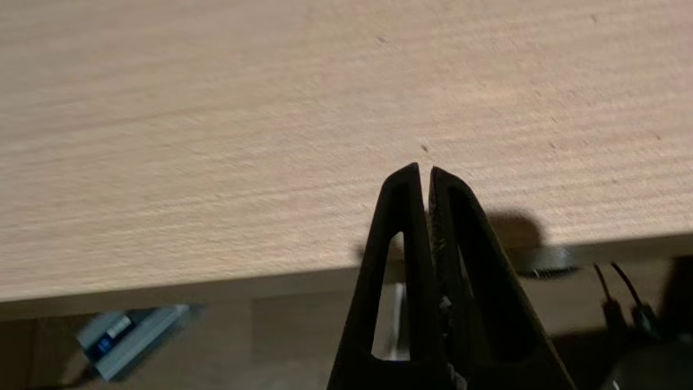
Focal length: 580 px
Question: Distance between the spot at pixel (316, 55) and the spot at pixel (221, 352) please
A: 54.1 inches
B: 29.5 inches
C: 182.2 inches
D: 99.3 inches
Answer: B: 29.5 inches

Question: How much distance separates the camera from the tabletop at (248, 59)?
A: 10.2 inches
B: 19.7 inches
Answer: A: 10.2 inches

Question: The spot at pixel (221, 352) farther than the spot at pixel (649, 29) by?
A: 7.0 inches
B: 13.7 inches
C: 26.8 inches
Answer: C: 26.8 inches

